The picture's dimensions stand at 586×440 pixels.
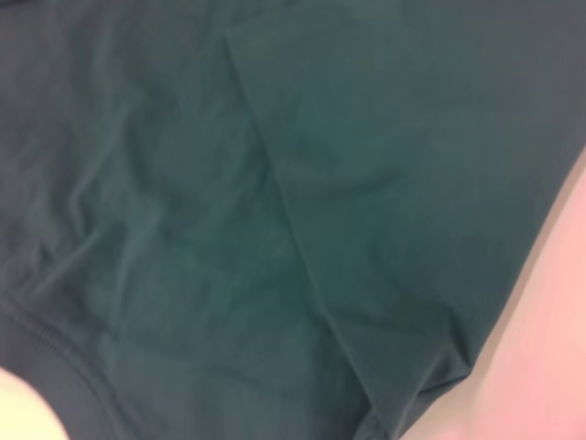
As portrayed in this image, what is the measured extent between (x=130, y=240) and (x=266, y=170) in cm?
7.4

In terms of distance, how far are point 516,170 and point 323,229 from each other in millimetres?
93

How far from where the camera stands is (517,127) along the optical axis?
0.259m

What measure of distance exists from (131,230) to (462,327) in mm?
160

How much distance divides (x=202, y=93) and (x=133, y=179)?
0.055 meters

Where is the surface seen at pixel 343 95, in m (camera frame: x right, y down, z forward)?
(0.022, -0.061, 0.269)

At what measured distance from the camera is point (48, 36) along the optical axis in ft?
0.956

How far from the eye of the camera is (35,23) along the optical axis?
293 mm

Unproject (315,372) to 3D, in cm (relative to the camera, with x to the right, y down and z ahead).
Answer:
(0.8, 6.8, 24.9)

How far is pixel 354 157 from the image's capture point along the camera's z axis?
0.264 meters

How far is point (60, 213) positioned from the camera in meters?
0.275

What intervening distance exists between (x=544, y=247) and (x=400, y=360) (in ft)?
0.270

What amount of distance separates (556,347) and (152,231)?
19.0 cm

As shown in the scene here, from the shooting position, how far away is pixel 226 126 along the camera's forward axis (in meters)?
0.271

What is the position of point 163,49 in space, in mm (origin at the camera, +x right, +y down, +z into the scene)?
(-68, -86, 281)

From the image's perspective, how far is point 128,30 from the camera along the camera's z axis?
0.285 m

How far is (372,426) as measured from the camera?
9.62 inches

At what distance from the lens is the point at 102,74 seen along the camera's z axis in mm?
284
